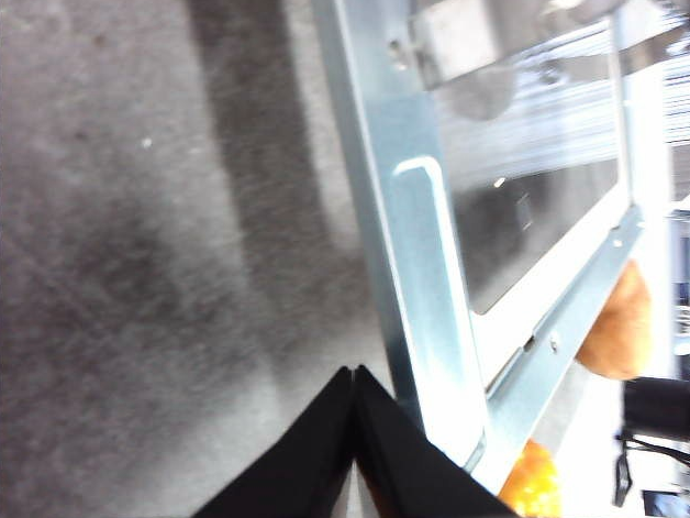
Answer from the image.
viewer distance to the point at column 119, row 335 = 10.4 centimeters
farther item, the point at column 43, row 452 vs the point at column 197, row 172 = the point at column 197, row 172
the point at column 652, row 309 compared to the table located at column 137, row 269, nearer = the table located at column 137, row 269
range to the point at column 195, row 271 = 11.8 centimeters
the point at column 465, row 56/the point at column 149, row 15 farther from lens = the point at column 465, row 56
